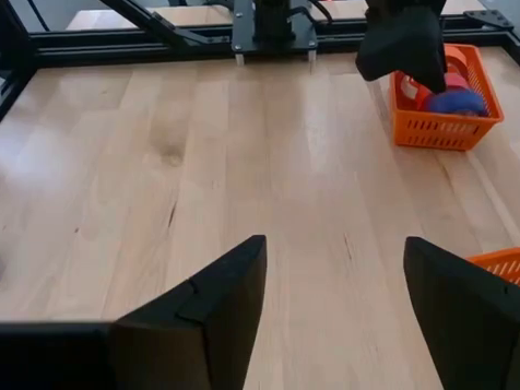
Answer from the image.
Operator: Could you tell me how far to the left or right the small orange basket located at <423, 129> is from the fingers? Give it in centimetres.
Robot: 11.5 cm to the right.
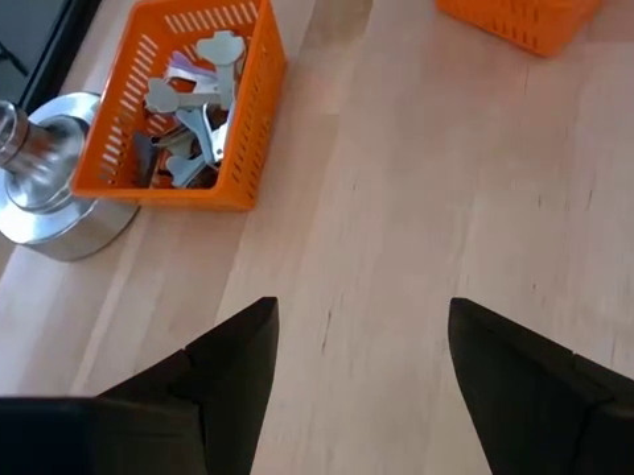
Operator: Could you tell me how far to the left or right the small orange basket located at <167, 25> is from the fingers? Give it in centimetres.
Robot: 12.8 cm to the left.
